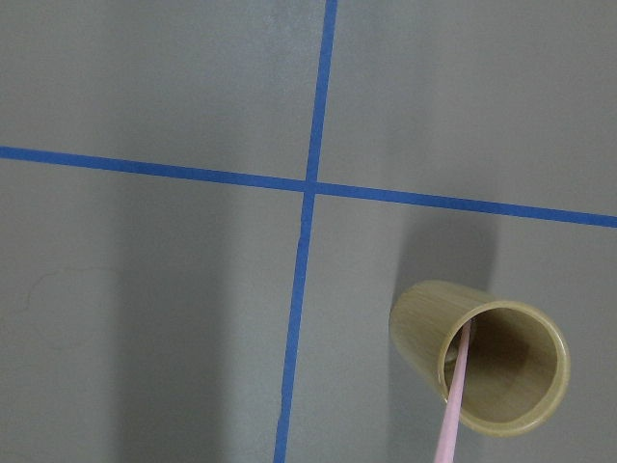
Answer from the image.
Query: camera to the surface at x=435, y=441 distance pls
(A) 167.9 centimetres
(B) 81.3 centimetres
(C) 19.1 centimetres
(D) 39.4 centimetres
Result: D
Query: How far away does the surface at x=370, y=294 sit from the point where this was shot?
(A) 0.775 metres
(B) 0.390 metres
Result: B
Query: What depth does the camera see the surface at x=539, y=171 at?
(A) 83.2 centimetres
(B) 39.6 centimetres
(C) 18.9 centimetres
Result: B
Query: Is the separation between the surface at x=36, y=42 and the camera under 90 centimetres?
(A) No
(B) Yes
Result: B
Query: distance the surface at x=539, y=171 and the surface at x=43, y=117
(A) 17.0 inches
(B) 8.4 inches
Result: A
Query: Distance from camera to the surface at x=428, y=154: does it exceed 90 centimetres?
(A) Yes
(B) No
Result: B
